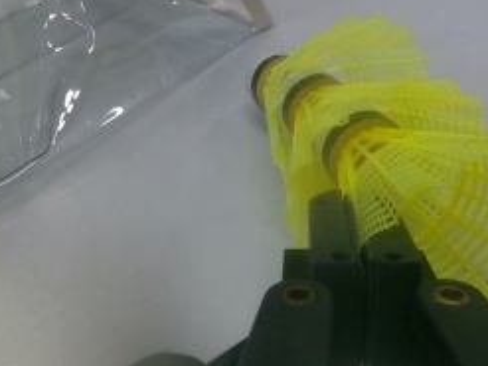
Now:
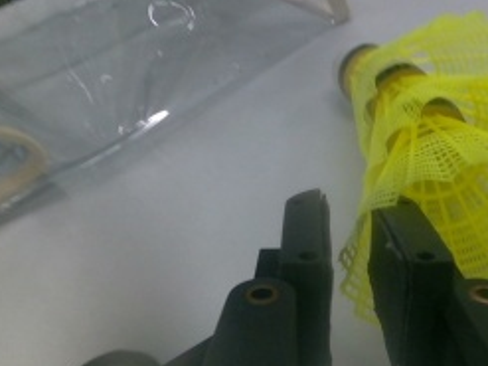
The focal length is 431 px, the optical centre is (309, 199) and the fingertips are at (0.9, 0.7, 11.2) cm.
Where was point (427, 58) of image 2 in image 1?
[339, 66]
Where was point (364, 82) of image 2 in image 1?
[278, 94]
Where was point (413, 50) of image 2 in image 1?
[324, 59]
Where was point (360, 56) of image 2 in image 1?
[271, 67]
